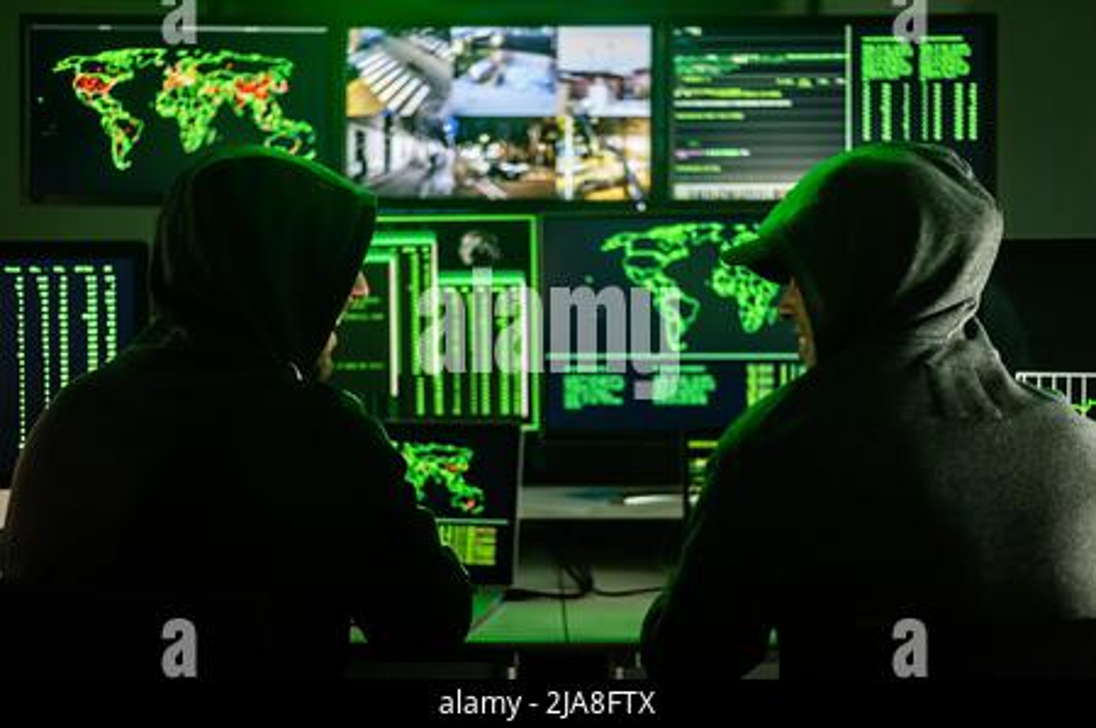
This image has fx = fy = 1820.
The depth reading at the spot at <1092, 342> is 10 ft.
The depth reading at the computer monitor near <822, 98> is 11 ft.
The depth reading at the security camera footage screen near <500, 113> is 11 ft.
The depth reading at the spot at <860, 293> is 8 ft.
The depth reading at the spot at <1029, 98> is 11 ft.
